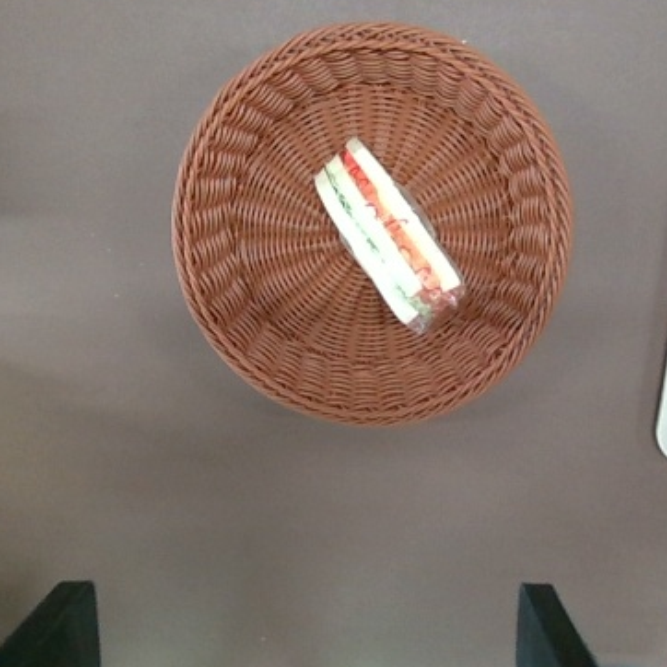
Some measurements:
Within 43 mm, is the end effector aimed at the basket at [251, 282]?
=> No
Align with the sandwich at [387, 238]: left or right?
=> Right
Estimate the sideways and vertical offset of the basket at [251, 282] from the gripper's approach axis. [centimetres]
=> 7.8 cm left, 4.9 cm up
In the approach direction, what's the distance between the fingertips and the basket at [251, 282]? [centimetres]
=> 43.1 cm
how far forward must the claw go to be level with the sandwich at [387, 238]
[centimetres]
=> 33.2 cm
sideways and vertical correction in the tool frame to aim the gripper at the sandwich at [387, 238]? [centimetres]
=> 2.8 cm right, 8.3 cm up
